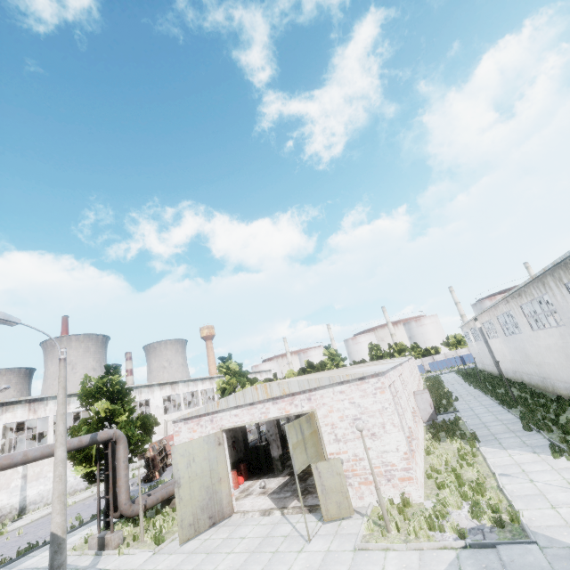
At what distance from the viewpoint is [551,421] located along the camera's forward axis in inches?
621

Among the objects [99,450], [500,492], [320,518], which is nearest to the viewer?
[500,492]

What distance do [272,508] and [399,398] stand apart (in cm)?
866

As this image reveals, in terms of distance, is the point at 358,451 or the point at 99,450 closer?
the point at 358,451

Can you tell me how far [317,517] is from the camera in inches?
474

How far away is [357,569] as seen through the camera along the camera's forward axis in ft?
27.3

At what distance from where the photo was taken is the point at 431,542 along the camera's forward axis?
845 centimetres

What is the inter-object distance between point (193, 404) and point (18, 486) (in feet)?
152

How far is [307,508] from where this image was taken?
12852 mm

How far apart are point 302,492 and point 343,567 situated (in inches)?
268

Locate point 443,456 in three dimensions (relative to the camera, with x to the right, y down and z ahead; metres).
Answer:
(8.34, 8.99, 14.95)

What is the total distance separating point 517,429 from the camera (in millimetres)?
16547

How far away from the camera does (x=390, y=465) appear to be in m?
11.8

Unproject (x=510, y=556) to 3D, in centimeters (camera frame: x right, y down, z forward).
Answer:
(582, 699, 734)

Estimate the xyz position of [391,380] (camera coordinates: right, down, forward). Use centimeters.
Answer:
(556, 500, 1489)

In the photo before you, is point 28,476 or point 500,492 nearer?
point 500,492

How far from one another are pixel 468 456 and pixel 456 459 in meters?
0.84

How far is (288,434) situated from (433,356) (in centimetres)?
7764

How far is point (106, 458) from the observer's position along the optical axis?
15969 mm

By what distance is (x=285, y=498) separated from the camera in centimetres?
1461

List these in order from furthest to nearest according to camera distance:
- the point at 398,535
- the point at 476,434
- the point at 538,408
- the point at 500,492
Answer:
the point at 538,408 > the point at 476,434 > the point at 500,492 > the point at 398,535

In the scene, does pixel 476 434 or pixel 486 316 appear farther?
pixel 486 316

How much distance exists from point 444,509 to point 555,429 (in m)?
10.5
